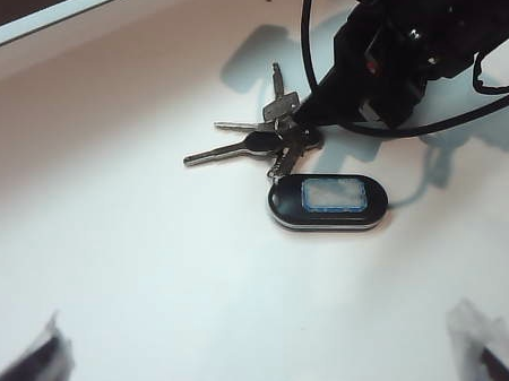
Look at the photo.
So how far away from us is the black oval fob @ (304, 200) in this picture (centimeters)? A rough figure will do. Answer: around 29 cm
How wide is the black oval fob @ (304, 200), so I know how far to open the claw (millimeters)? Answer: around 34 mm
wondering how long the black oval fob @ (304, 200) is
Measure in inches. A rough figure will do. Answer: around 3 in
